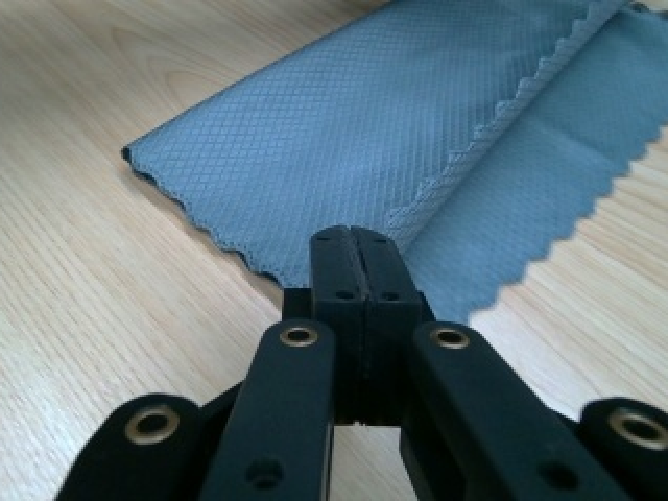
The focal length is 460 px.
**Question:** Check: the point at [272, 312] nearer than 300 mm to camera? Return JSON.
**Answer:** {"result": true}

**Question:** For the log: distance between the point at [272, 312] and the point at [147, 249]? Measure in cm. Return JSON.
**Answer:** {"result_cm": 4.6}

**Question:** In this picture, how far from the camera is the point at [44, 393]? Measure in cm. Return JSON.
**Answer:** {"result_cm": 11.3}

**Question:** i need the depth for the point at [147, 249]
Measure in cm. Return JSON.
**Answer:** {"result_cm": 13.9}

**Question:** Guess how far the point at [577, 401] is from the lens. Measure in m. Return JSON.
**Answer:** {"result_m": 0.121}

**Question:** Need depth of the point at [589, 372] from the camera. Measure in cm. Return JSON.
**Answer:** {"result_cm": 12.6}

